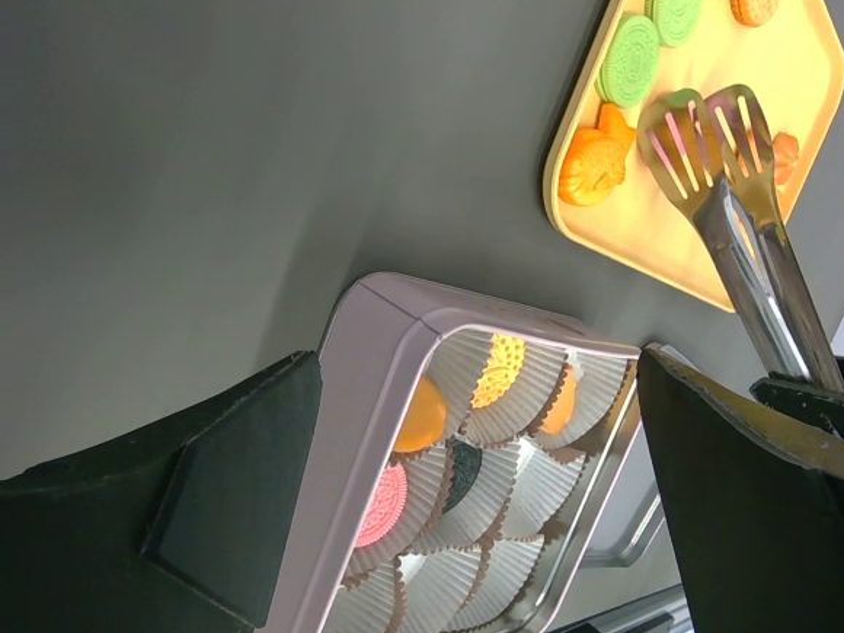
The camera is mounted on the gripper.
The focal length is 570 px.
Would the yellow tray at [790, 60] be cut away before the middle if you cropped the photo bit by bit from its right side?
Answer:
yes
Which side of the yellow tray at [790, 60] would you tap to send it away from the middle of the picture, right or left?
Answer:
left
